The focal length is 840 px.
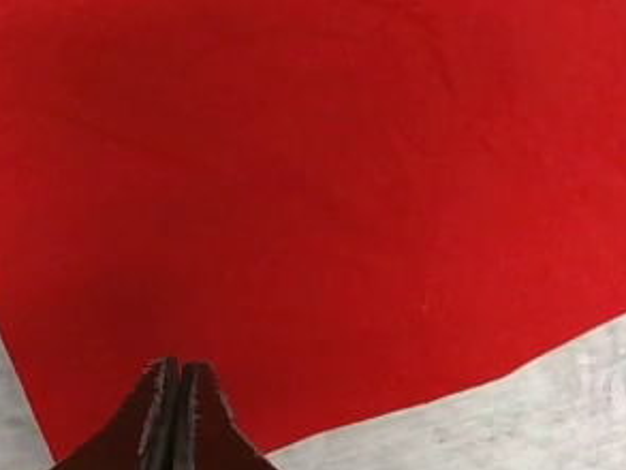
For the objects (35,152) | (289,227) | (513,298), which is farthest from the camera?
(513,298)

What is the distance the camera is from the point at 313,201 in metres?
0.178

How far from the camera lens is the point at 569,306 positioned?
20.8cm

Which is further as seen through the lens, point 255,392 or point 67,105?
point 255,392

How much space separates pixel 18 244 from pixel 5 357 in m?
0.024

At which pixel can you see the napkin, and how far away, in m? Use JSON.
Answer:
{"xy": [349, 80], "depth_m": 0.174}

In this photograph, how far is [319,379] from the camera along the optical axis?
18.8 cm

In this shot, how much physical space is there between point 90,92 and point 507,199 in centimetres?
9.5

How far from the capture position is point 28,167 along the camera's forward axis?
0.155 meters

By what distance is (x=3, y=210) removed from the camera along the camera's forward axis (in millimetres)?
155

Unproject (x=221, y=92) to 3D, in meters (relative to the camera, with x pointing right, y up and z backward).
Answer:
(-0.018, 0.028, -0.165)

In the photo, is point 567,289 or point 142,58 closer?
point 142,58

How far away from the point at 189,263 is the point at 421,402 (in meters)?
0.067

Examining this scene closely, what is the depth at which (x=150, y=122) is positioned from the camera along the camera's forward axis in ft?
0.529

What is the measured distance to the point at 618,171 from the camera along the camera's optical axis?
203 millimetres

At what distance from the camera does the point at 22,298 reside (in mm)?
160

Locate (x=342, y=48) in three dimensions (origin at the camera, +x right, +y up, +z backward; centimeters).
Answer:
(0.6, 3.7, -17.2)
